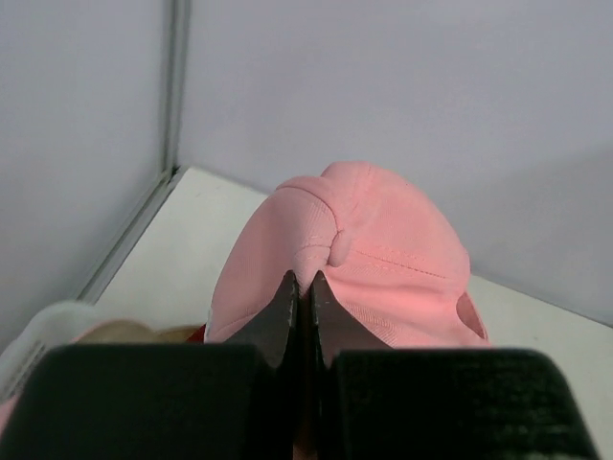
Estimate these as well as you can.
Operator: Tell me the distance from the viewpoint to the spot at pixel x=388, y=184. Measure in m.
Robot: 0.185 m
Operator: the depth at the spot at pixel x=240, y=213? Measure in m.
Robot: 0.770 m
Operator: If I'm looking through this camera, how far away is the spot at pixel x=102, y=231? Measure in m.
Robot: 0.642 m
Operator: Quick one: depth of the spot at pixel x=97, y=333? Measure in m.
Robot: 0.353 m
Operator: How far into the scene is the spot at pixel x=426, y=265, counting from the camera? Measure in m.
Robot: 0.191 m
